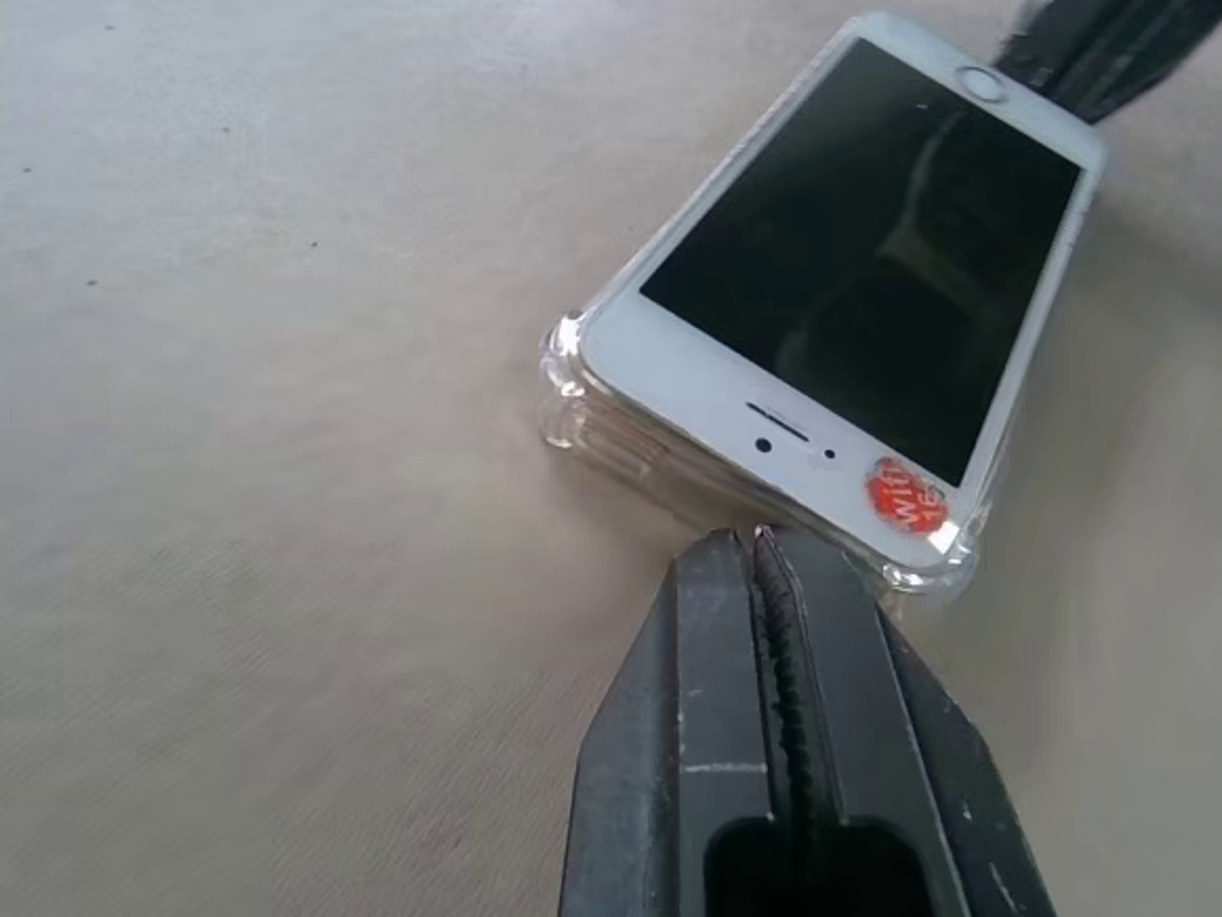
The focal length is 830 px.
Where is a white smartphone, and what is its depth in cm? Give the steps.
Position in the image: (871, 369)
Edge pixels: (712, 177), (1026, 364)
Apparent span = √((1026 − 712)² + (364 − 177)²) = 365 px
Physical span ≈ 5.7 cm
Distance = focal length × physical span ÷ apparent span = 830 × 5.7 ÷ 365 = 13.0 cm
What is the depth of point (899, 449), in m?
0.114
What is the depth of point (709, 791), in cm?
5.8
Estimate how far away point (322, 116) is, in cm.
13.3
